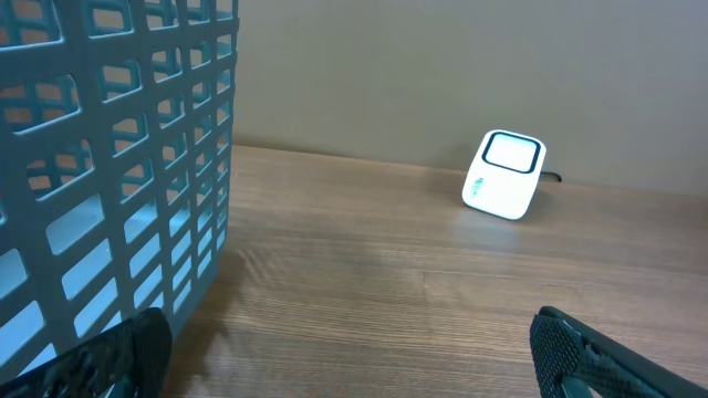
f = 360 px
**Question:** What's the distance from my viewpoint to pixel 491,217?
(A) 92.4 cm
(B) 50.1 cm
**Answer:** B

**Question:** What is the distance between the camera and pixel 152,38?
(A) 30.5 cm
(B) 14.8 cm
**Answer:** B

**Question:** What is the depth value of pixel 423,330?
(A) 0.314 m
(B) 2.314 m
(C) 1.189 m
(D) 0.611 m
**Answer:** A

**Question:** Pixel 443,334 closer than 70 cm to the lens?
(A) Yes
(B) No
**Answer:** A

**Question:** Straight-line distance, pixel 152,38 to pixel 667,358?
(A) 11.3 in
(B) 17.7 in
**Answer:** B

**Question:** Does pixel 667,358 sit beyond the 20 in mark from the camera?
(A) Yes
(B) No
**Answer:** B

